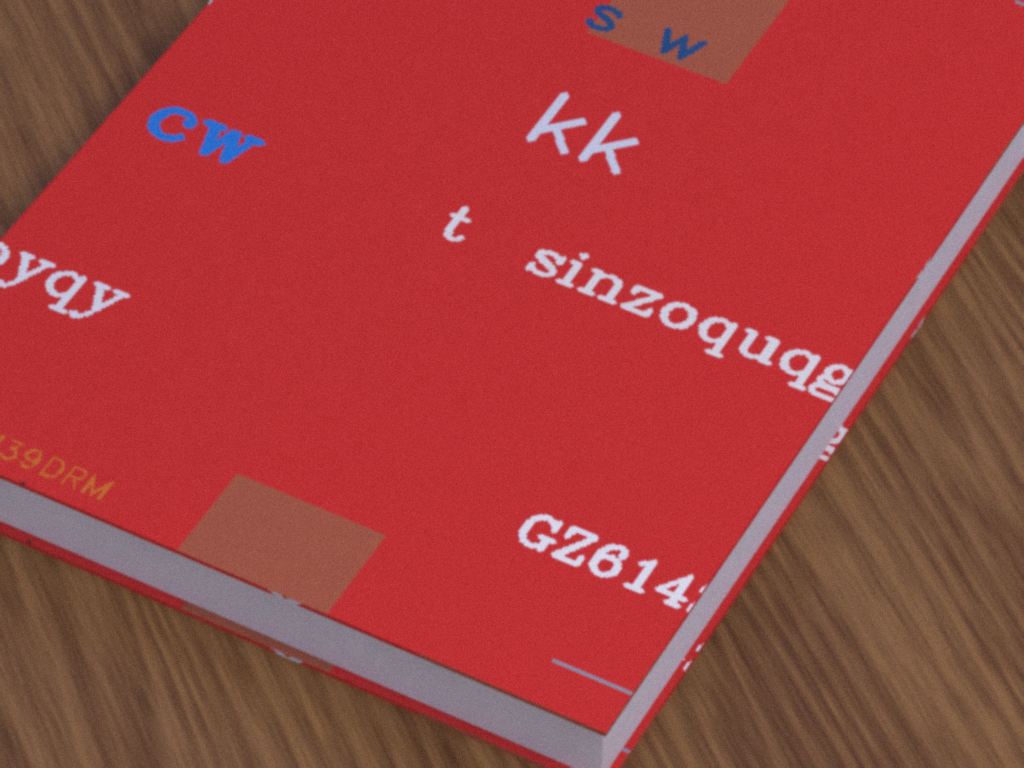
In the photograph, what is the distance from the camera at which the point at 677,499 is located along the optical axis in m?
0.810

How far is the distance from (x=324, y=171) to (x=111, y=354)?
0.196 feet

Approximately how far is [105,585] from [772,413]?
0.122 m

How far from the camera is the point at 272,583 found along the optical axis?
796mm

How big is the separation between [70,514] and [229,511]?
0.029m

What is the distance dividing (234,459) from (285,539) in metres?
0.021

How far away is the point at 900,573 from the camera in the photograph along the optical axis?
32.29 inches

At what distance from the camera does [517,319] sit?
83.9 cm

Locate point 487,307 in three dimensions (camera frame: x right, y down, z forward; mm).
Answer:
(-4, -14, 841)

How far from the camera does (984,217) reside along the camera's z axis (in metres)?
0.880

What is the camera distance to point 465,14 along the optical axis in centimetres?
89.5

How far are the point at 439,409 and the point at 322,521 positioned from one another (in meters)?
0.033

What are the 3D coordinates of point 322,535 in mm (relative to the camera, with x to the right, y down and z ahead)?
(-33, 26, 803)

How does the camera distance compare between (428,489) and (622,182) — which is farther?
(622,182)

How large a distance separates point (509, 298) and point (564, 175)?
0.034 metres

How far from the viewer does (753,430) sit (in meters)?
0.821

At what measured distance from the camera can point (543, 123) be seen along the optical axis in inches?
34.42

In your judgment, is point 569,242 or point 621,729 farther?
point 569,242

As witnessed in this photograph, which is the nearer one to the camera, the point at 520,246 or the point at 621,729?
the point at 621,729

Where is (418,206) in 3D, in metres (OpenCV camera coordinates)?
(-0.017, -0.033, 0.859)

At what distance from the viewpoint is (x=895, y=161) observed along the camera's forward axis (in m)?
0.868
